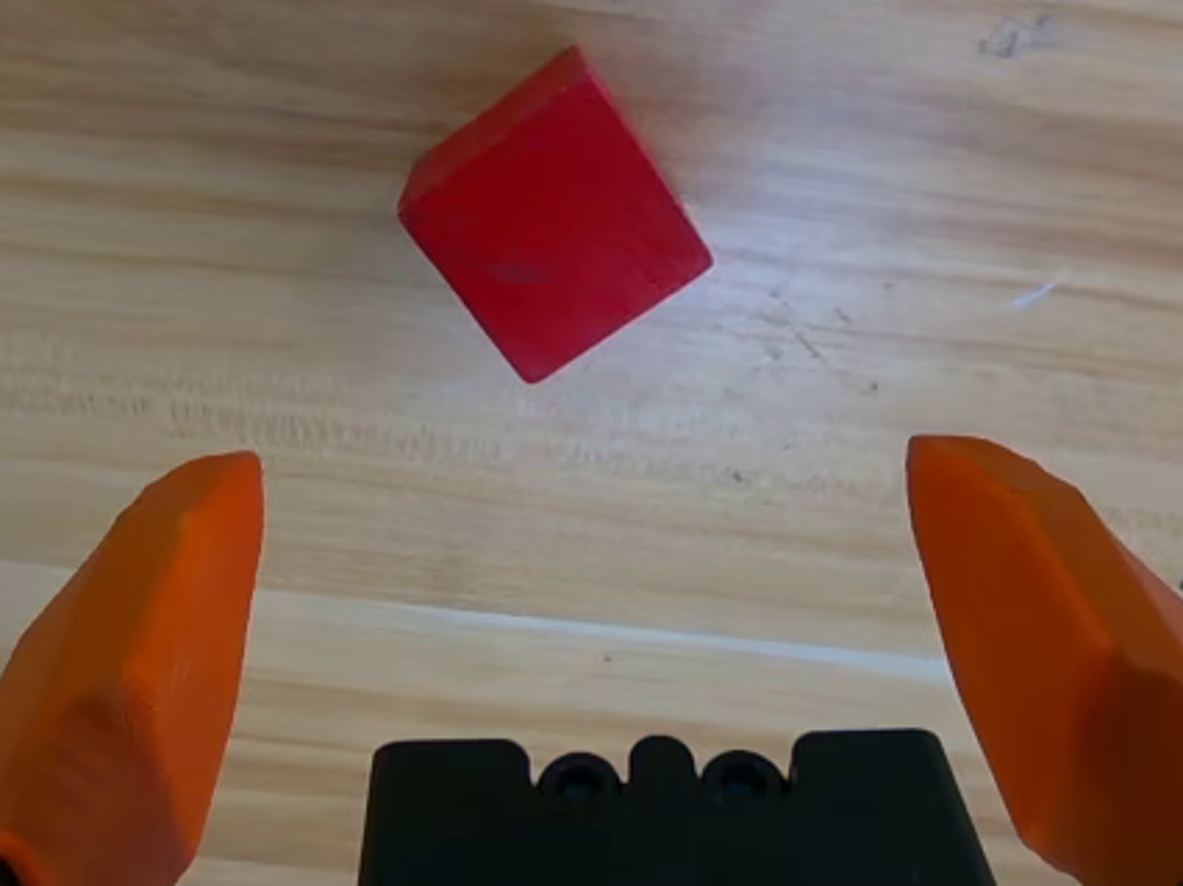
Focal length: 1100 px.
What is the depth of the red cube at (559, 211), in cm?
18.4
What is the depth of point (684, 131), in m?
0.217
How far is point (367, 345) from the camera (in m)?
0.237
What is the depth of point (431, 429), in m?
0.246
